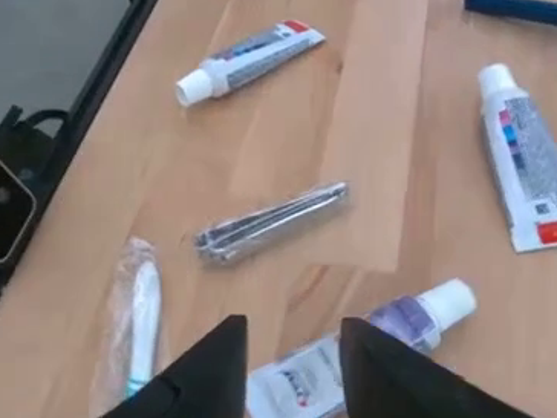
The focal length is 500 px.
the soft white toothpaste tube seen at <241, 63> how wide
2.4 centimeters
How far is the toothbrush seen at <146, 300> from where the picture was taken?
Maybe 23.6 centimeters.
